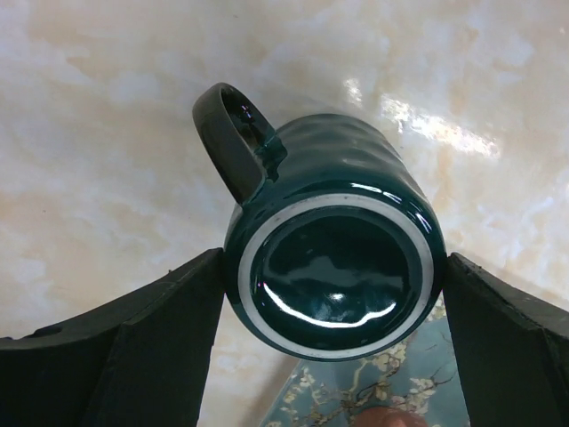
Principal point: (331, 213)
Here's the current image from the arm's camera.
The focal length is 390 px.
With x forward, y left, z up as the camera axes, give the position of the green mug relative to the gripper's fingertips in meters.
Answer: -0.021, -0.001, 0.007
